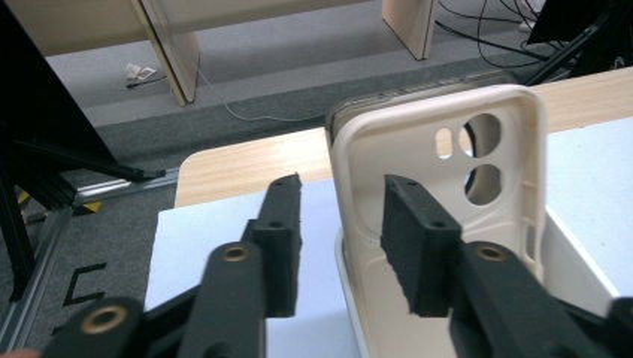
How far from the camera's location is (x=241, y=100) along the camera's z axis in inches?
62.69

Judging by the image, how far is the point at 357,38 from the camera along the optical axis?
1903 mm

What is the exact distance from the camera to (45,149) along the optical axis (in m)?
1.002

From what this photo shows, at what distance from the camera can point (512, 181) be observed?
0.135 m

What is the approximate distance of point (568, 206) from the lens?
0.250 meters

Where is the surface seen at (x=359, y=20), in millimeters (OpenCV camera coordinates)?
(275, -1018, 2060)

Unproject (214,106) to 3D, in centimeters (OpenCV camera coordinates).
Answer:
(-49.7, -35.6, 158.4)

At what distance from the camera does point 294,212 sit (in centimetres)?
8.4

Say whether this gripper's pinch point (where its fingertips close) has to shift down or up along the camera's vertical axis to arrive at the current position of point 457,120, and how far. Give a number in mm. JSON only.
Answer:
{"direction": "up", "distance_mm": 30}

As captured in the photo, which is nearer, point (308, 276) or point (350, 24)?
point (308, 276)

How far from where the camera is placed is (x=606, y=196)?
0.253 m

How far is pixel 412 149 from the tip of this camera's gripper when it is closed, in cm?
3.0

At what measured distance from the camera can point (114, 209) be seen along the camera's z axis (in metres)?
1.180

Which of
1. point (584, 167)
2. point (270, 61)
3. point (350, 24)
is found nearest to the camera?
point (584, 167)

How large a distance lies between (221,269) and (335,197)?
0.212m

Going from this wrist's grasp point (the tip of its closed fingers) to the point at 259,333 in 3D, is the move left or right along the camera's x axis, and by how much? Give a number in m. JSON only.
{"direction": "left", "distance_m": 0.019}

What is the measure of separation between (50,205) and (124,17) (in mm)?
774

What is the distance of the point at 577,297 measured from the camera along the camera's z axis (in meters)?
0.129

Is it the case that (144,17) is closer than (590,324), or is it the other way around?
(590,324)

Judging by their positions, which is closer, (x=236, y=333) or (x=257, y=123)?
(x=236, y=333)

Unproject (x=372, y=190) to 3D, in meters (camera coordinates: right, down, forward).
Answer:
(0.019, 0.004, 0.110)

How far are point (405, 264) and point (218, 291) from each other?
0.047m

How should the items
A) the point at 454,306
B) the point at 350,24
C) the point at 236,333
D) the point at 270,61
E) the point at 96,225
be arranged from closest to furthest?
1. the point at 236,333
2. the point at 454,306
3. the point at 96,225
4. the point at 270,61
5. the point at 350,24

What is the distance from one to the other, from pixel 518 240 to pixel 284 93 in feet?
5.049

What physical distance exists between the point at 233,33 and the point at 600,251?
227.4 centimetres

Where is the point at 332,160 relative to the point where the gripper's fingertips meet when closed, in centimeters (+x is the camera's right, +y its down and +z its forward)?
(-0.4, -1.4, 0.4)

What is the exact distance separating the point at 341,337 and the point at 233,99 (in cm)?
154.8
